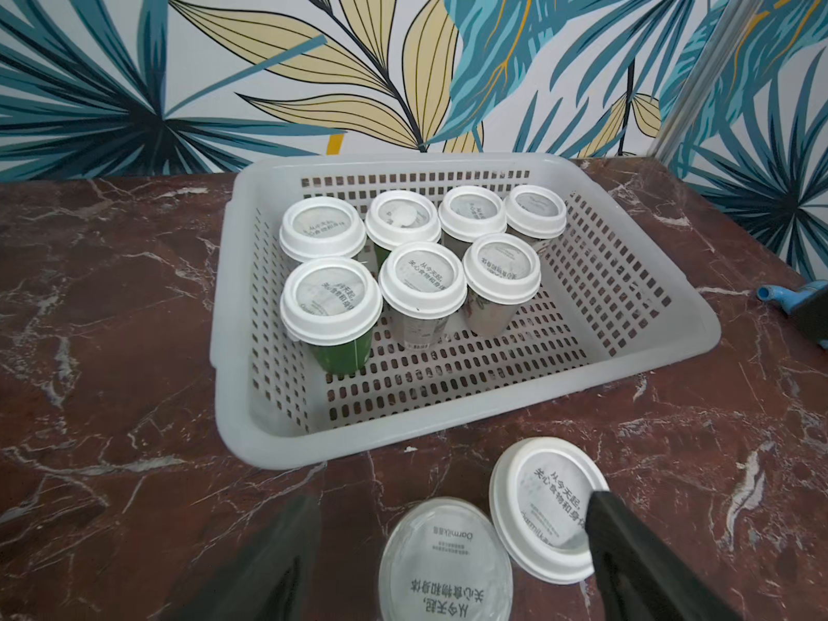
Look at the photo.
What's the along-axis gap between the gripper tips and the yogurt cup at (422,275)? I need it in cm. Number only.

21.3

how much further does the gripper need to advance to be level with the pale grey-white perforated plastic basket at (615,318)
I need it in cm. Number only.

24.3

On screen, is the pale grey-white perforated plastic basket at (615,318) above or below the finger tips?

above

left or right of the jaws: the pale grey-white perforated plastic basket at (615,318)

right

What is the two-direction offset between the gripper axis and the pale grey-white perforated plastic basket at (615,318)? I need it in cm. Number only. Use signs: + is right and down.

16.4, 7.6

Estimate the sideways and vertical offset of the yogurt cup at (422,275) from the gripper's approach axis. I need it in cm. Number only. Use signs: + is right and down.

-2.4, 2.1

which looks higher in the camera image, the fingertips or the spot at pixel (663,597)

the fingertips

